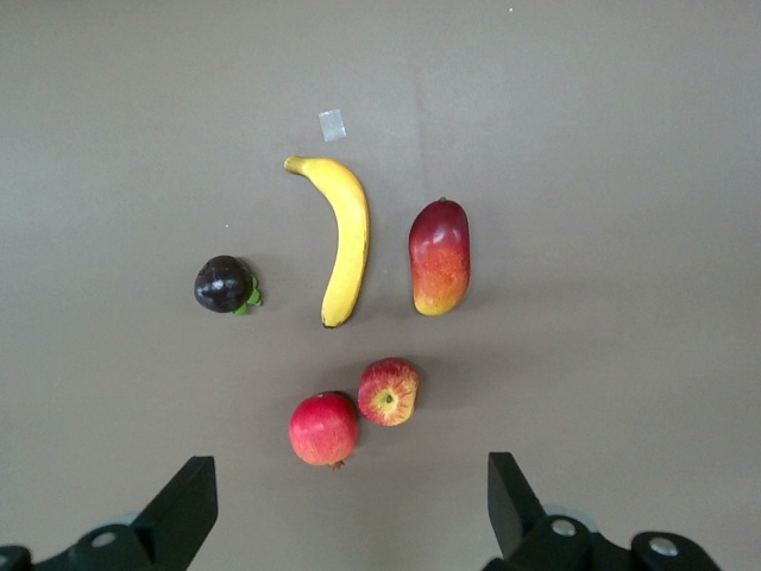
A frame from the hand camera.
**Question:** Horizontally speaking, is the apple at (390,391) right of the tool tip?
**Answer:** Yes.

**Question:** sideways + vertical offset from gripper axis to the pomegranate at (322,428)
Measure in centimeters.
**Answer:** The gripper should go 5.6 cm to the left and 11.4 cm down.

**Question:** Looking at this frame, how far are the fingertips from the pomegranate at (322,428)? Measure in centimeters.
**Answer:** About 34.4 cm from the pomegranate at (322,428).

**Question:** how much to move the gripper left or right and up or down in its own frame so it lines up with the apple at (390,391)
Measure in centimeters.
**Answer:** The alignment correction needed for the apple at (390,391) in the tool frame is 1.6 cm to the right and 7.2 cm down.

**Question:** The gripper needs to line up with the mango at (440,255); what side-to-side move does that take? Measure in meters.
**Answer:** Approximately 0.066 m to the right.

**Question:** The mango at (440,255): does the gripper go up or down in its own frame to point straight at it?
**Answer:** In the gripper's own frame, pointing straight at the mango at (440,255) requires the gripper to move up.

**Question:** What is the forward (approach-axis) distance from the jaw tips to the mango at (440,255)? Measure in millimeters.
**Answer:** 300 mm in the pointing direction.

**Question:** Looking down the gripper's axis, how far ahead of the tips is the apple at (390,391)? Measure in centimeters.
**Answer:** Approx. 31.5 cm.

